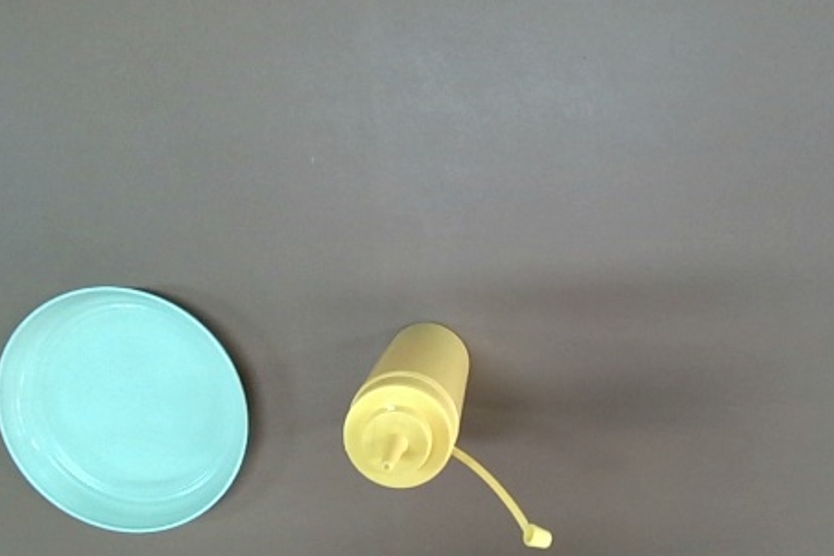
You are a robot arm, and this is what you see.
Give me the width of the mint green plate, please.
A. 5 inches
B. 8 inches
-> B.
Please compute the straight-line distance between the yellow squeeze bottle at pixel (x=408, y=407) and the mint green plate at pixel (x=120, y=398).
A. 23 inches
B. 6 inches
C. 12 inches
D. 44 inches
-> C.
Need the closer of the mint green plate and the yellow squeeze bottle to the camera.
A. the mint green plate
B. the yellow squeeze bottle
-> B.
